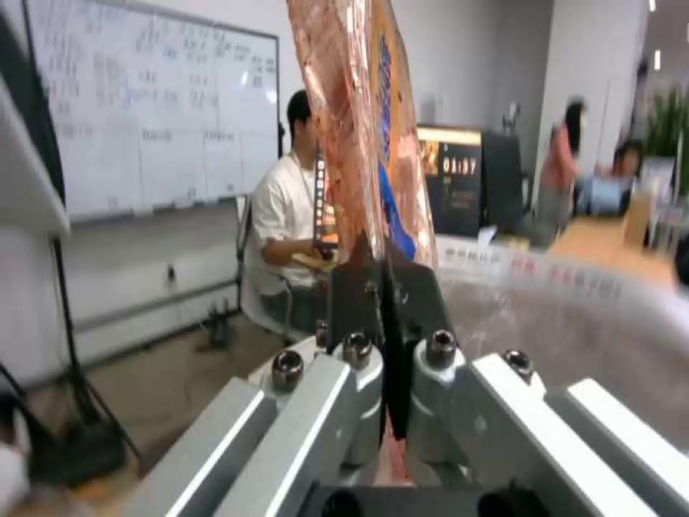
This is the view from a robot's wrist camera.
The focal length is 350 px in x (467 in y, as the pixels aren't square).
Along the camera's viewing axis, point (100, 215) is 2.12 meters out.
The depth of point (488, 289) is 0.34 meters.
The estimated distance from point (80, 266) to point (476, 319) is 2.61 meters.
